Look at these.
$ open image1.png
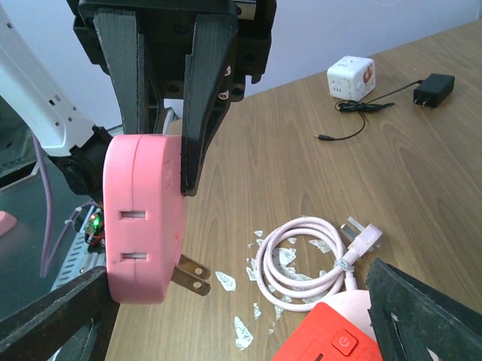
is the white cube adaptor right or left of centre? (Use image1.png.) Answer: right
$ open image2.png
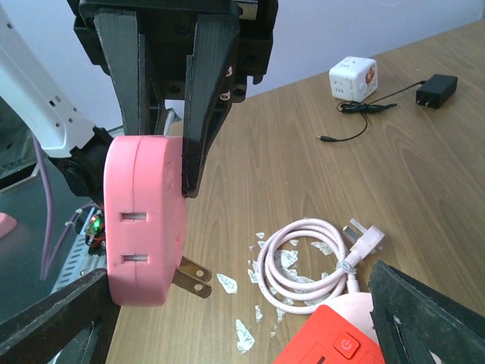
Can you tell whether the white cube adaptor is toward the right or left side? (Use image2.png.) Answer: right
